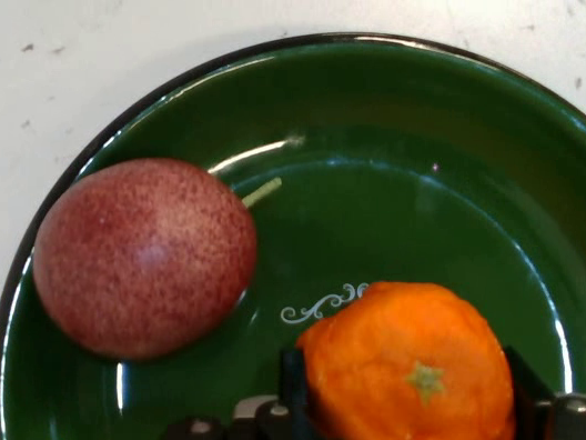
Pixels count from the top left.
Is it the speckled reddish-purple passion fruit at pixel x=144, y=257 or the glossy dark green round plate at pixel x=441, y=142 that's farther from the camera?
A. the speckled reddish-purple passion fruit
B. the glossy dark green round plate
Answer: B. the glossy dark green round plate
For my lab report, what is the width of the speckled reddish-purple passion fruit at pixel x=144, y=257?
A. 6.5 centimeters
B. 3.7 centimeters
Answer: A. 6.5 centimeters
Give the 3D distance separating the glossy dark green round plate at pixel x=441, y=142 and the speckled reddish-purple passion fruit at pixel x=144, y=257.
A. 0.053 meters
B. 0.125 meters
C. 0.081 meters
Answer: B. 0.125 meters
